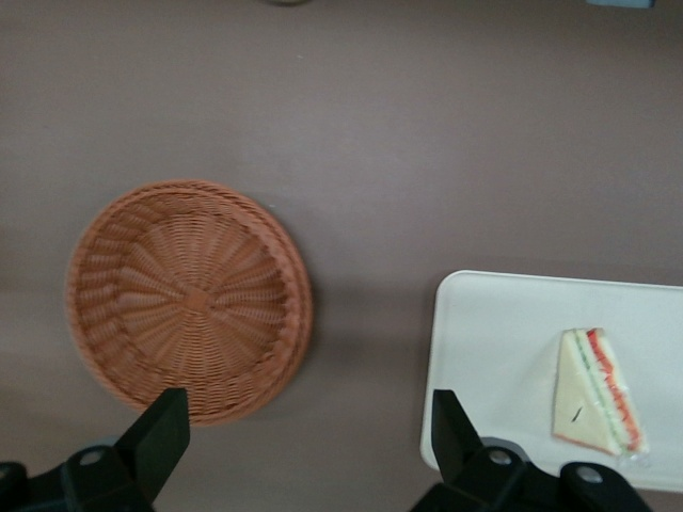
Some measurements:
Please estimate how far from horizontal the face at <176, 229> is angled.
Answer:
3 deg
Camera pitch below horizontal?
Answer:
84 deg
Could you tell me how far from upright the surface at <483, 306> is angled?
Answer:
89 deg
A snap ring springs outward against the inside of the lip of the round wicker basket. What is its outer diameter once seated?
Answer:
274 millimetres
